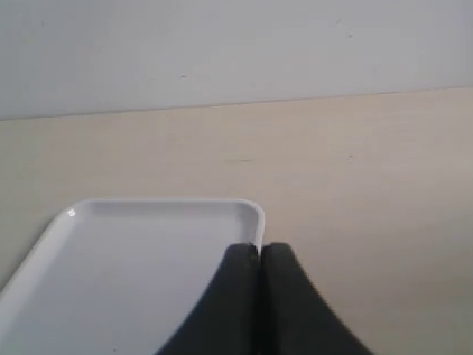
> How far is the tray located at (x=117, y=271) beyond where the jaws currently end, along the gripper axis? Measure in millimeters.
284
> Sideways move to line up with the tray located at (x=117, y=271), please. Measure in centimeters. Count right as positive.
-11.0
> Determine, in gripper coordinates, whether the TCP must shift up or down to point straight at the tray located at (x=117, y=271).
down
